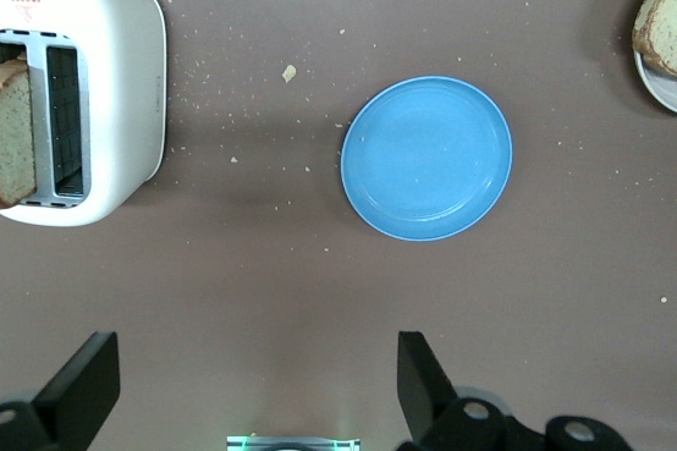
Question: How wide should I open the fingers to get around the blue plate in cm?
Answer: 19.7 centimetres

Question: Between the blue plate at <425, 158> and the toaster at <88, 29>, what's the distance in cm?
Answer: 38.7 centimetres

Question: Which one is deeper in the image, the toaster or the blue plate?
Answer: The blue plate

